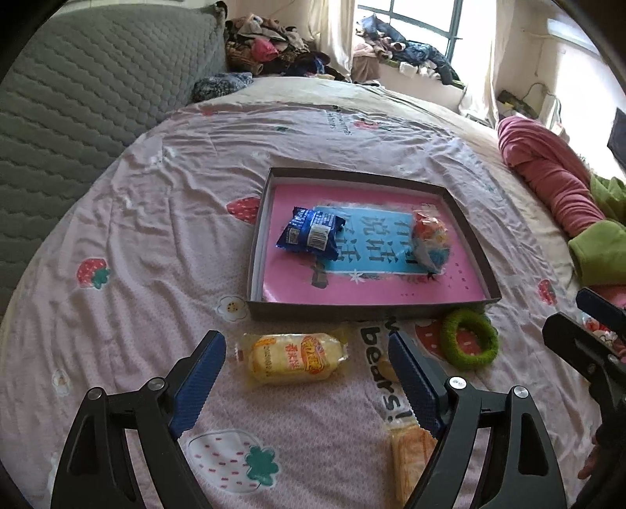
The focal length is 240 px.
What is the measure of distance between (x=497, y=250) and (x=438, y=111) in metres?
1.168

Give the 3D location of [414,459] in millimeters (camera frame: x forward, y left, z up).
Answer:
(132, -83, -151)

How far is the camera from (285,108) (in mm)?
601

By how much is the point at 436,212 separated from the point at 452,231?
0.047m

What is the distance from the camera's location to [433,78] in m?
1.773

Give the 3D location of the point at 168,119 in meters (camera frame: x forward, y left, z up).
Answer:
(0.532, 0.422, 0.446)

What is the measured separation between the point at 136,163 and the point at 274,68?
4.521 ft

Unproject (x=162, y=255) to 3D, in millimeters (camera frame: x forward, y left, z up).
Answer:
(266, 187, 17)

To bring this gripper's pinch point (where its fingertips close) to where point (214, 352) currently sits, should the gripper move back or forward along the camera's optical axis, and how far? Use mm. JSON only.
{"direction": "back", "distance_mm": 32}

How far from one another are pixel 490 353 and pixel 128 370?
37.8cm

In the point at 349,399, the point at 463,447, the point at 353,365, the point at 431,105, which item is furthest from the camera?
the point at 431,105

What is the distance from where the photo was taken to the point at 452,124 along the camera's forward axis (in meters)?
0.855

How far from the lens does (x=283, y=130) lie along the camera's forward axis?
486mm

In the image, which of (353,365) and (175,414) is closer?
(175,414)

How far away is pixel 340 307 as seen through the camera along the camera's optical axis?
0.218 metres

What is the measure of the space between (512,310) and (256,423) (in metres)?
0.355

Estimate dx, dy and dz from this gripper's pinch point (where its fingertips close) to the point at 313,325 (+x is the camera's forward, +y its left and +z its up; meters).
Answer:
(0.106, -0.004, -0.022)

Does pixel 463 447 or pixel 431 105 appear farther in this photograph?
pixel 431 105

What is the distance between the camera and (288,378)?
0.188 m

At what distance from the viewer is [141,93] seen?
484 mm

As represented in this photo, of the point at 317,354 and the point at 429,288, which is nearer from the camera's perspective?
the point at 317,354

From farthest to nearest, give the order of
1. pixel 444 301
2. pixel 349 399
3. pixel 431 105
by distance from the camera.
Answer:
pixel 431 105 > pixel 444 301 > pixel 349 399

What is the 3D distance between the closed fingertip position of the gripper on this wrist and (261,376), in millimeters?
88

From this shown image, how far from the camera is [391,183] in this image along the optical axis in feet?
1.203

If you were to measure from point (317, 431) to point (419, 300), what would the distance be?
0.179 metres

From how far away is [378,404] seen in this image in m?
0.186

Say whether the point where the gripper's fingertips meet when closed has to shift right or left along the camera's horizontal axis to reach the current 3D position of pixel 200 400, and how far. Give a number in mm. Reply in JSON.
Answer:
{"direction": "left", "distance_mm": 43}
